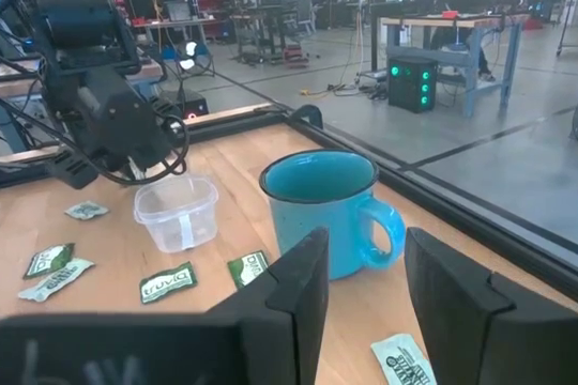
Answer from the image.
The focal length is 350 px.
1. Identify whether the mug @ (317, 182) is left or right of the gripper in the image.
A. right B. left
B
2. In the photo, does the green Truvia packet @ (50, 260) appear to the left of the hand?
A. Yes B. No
A
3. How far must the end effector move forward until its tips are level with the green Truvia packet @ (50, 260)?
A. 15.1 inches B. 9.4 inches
B
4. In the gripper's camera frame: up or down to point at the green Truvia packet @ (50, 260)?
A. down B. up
A
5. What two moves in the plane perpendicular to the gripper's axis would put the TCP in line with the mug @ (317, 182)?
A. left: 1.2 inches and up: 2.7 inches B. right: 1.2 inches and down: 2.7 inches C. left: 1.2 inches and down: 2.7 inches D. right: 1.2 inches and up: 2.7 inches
C
